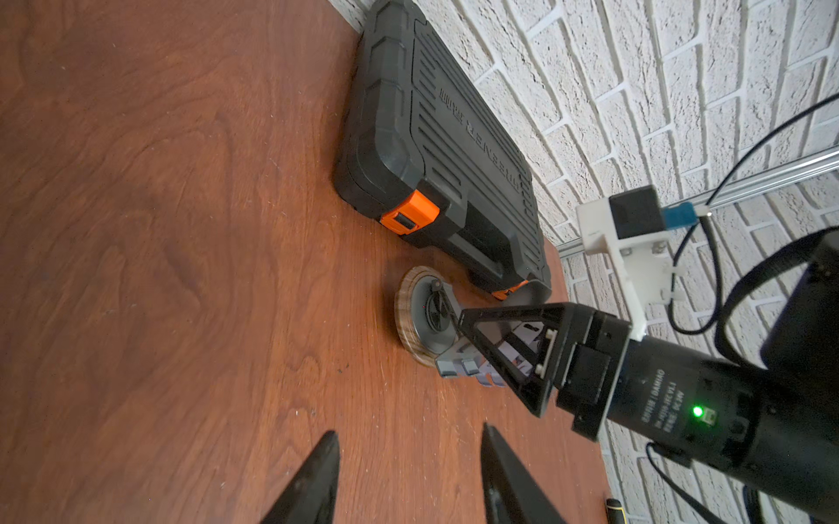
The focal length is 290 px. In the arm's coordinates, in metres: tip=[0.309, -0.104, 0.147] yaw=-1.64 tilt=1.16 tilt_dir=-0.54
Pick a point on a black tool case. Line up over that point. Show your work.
Black tool case: pixel (432, 171)
Where the gripper would land: (248, 436)
Error right in the image: about 0.085 m
Error up in the image: about 0.208 m
Image right, in the arm's axes = (cos(yaw), sin(yaw)) = (cos(-1.64), sin(-1.64)) = (-0.069, -0.998)
Image up, in the arm's axes = (-sin(yaw), cos(yaw)) = (0.998, -0.069)
Move = error right * image right + error up * image up = 0.085 * (-0.069, -0.998) + 0.208 * (0.998, -0.069) = (0.202, -0.099) m
New position = tip + move = (0.309, -0.104) + (0.202, -0.099) = (0.511, -0.203) m
Distance to move = sqrt(0.202^2 + (-0.099)^2) = 0.225 m
Already lined up (within 0.02 m)? 0.225 >= 0.02, so no
